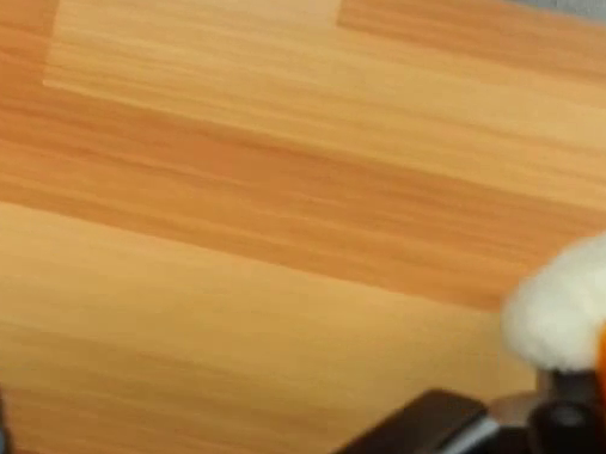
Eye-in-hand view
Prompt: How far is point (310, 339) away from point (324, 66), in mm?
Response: 72

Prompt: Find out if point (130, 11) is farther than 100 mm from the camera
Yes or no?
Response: Yes.

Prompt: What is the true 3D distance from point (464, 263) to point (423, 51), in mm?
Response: 56

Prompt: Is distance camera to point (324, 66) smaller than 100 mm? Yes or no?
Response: No.

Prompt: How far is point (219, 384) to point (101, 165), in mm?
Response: 66

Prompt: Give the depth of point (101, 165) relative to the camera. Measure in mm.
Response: 249

